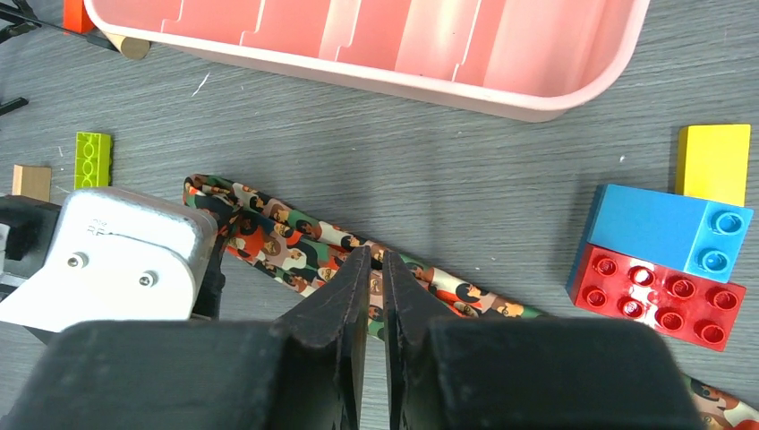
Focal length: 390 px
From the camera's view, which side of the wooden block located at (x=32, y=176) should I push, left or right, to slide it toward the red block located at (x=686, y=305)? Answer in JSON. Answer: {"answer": "left"}
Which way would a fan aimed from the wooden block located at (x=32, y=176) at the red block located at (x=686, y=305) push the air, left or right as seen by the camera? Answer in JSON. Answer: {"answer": "right"}
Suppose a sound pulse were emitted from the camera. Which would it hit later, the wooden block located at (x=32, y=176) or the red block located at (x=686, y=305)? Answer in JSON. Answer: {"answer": "the wooden block"}
